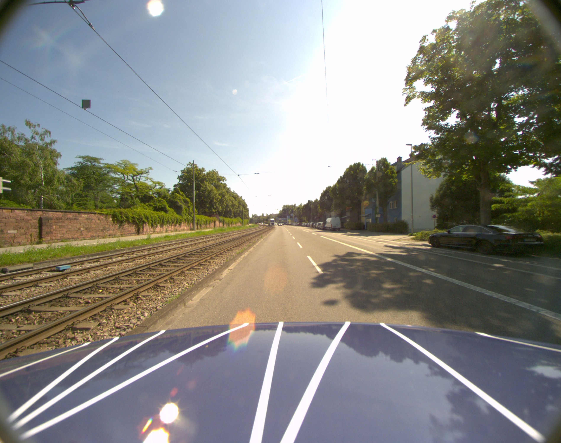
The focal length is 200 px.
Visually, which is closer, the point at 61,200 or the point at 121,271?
the point at 121,271

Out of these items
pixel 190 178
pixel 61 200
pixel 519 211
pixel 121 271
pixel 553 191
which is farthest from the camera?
pixel 190 178

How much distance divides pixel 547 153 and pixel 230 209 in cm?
6722

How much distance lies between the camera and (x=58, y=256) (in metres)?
8.15

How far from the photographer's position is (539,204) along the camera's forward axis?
12.2 meters

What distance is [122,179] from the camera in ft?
122

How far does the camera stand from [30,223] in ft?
37.3

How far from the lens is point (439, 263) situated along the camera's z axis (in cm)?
779

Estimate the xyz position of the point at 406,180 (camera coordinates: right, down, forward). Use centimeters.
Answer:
(1848, -640, 2918)

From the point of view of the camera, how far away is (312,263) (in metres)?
7.87

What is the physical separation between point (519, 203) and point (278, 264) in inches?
699

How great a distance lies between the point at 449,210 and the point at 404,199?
11.3 meters

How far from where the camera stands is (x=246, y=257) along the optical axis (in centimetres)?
953

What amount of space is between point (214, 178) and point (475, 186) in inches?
1935

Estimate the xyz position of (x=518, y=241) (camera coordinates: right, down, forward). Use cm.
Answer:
(1013, 78, 841)

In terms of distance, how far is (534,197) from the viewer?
547 inches

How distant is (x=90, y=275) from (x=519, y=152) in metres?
21.3

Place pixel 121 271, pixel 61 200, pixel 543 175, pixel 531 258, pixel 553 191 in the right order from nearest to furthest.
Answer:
pixel 121 271 < pixel 531 258 < pixel 553 191 < pixel 543 175 < pixel 61 200

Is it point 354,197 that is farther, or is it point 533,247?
point 354,197

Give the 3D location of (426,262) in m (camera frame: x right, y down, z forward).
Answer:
(5.89, 1.56, 8.04)

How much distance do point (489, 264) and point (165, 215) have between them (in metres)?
28.2

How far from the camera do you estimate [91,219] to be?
587 inches

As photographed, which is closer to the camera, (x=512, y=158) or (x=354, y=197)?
(x=512, y=158)
